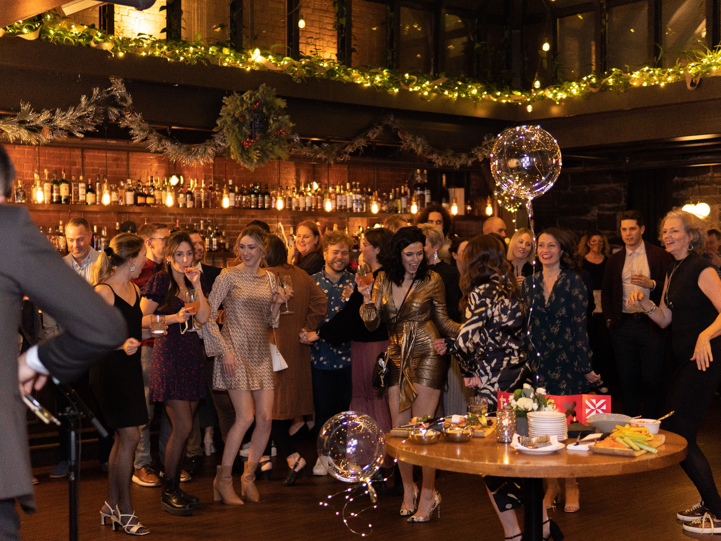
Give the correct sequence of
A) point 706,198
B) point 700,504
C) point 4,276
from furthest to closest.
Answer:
point 706,198 > point 700,504 > point 4,276

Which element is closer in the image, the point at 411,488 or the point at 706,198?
the point at 411,488

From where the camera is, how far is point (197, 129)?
756 centimetres

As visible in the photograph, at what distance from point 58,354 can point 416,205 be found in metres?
7.86

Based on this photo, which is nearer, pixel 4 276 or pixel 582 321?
pixel 4 276

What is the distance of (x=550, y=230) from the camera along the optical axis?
481 centimetres

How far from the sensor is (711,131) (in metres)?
8.42

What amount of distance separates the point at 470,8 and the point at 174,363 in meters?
7.21

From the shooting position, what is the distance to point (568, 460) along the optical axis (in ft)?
9.42

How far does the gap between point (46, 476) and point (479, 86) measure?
6.46 meters

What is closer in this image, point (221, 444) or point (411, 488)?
point (411, 488)

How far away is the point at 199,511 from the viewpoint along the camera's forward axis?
485 centimetres

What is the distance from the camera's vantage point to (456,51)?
33.5 ft

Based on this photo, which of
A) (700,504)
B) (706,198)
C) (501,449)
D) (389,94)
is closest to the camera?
(501,449)

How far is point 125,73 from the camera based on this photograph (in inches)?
273

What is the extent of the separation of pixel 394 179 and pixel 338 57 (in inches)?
71.8

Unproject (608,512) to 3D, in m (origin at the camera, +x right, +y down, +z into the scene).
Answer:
(1.50, 1.46, 4.85)

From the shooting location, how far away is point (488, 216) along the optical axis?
33.0ft

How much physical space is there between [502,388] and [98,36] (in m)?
4.78

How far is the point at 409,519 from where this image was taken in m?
4.65

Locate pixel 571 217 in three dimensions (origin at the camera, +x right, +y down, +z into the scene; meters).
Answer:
(3.08, -0.77, 11.74)

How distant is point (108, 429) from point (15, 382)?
3915 millimetres

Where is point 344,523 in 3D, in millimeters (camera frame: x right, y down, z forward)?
(-95, 1466, 4648)
